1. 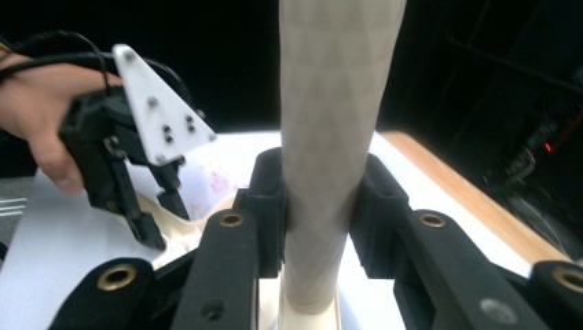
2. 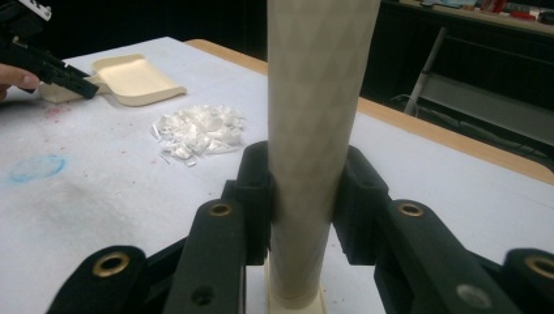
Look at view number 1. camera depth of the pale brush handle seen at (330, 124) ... 7.0 centimeters
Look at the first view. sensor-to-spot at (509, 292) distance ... 5.1 centimeters
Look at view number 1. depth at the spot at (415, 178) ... 44.1 centimeters
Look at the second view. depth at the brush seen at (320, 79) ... 6.5 centimeters
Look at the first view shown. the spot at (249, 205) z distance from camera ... 7.8 centimeters
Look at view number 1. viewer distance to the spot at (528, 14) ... 112.4 centimeters
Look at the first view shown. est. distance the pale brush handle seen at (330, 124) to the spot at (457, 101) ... 138.3 centimeters
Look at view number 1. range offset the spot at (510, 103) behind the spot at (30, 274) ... 97.4 centimeters
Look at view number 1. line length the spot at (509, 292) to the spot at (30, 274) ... 30.7 centimeters
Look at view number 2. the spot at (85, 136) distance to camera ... 36.1 centimeters
